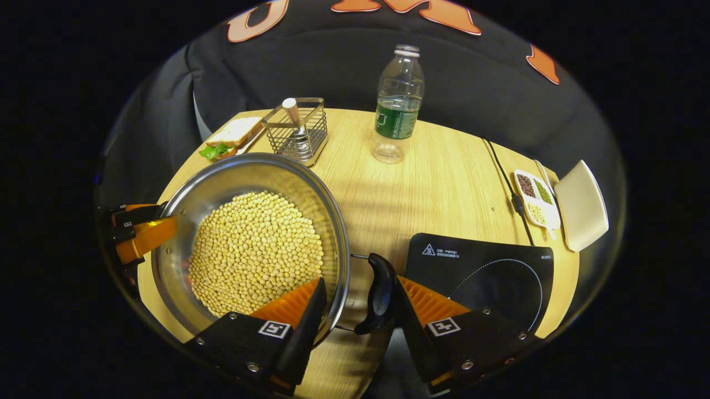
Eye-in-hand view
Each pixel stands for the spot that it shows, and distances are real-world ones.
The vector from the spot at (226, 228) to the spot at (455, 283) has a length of 282 millimetres.
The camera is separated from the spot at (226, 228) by 181 millimetres.
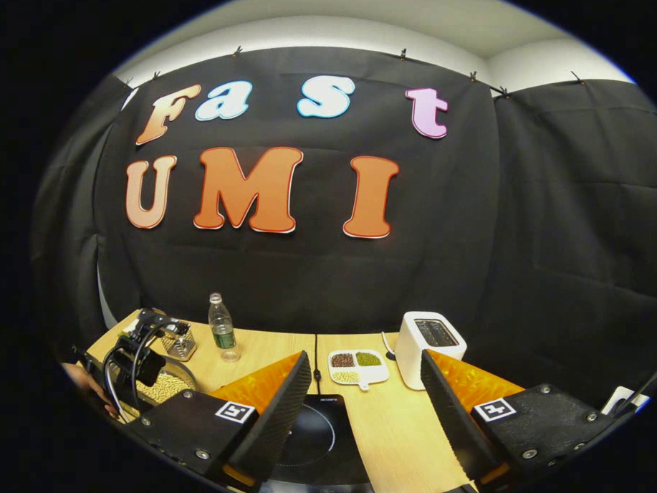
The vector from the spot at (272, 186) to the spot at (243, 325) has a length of 476 millimetres.
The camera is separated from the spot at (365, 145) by 569 millimetres.
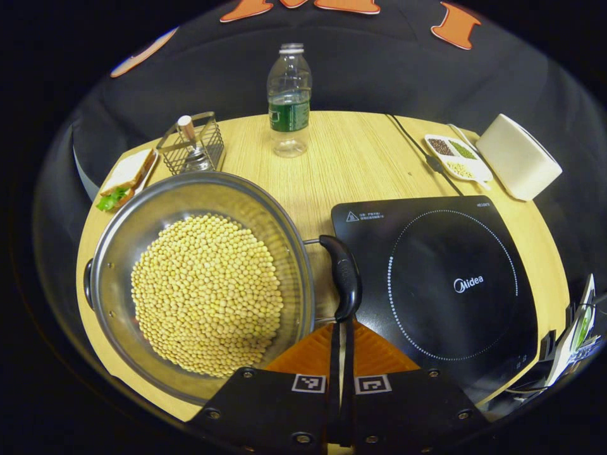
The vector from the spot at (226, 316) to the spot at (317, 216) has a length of 168 millimetres.
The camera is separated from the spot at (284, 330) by 164 millimetres.
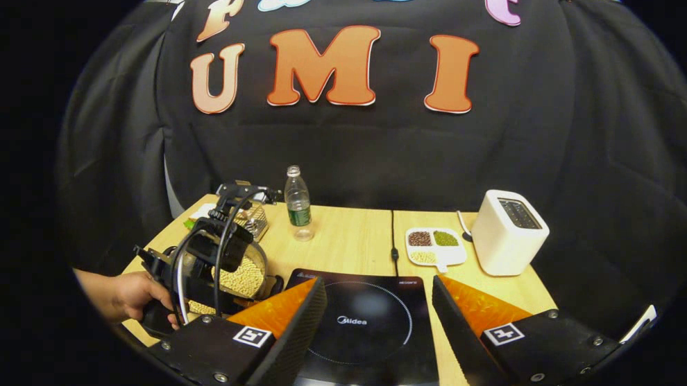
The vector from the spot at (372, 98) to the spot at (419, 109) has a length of 122 millimetres.
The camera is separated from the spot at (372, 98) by 493 millimetres.
